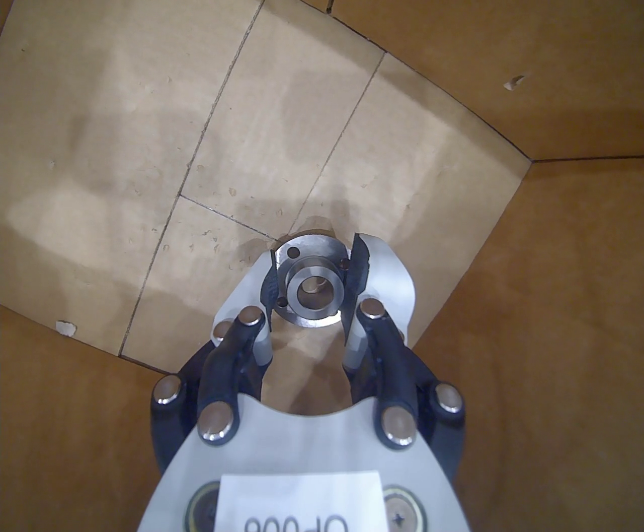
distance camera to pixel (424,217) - 14.1 centimeters
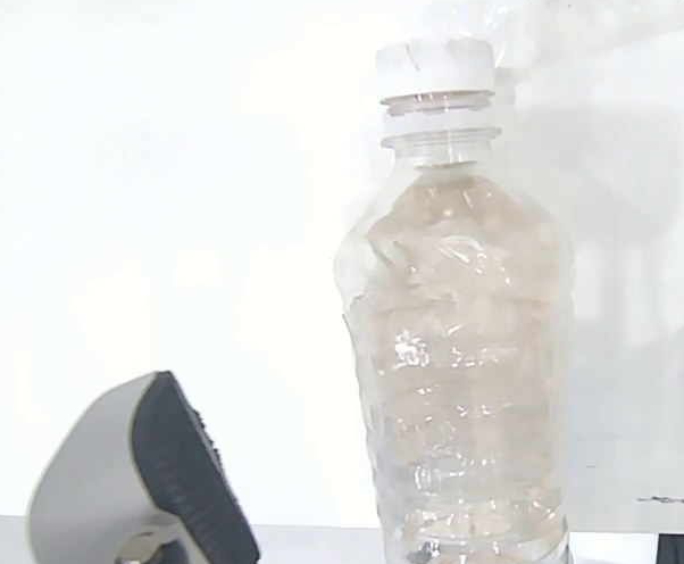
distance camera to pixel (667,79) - 15.9 centimeters
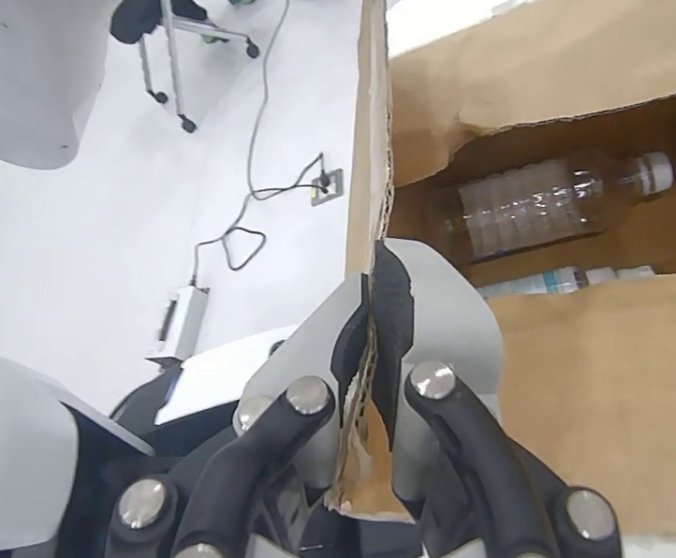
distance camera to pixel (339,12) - 189.0 centimeters
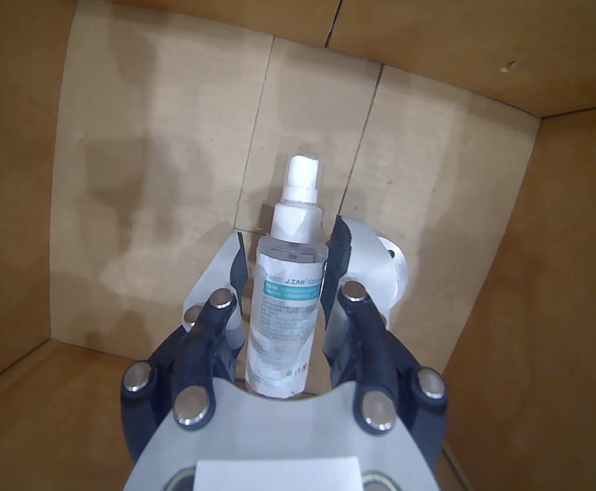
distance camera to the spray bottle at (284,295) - 11.4 centimeters
